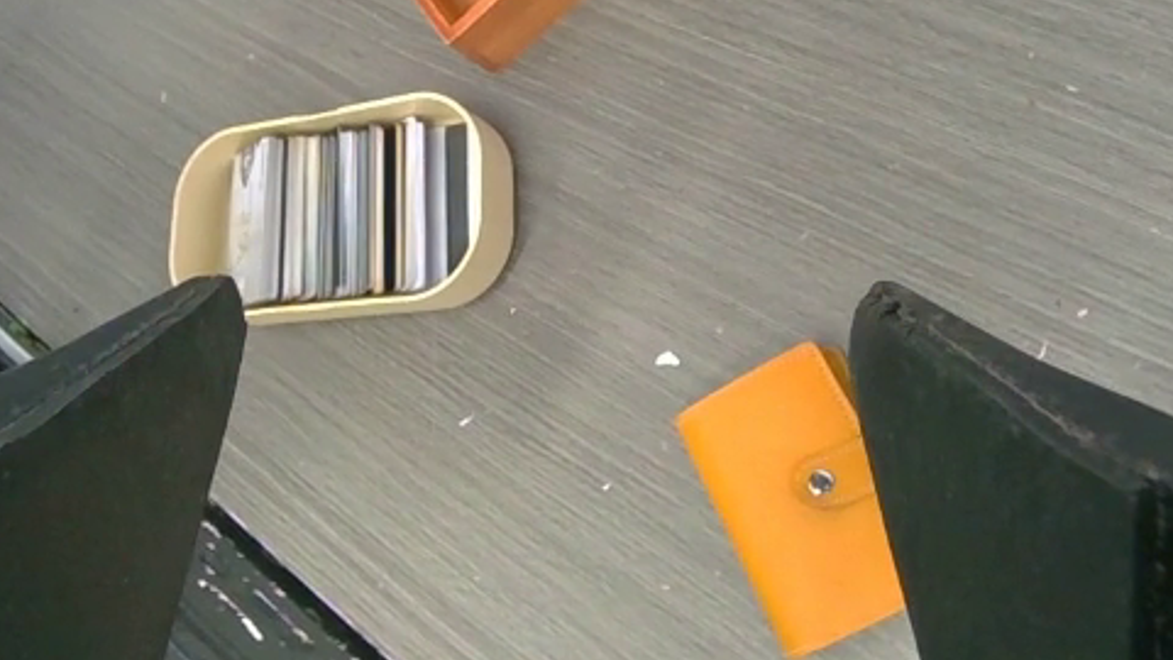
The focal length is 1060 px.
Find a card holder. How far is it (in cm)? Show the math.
Location: (768, 431)
Edge pixels: (750, 372), (866, 626)
Size in pixels = sqrt((866 - 750)^2 + (626 - 372)^2) = 279 px
True size ≈ 10.3 cm
Depth = focal length * true size / size in pixels = 1060 * 10.3 / 279 = 39.1 cm
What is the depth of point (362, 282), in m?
0.52
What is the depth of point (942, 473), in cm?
11.4
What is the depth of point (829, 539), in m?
0.41
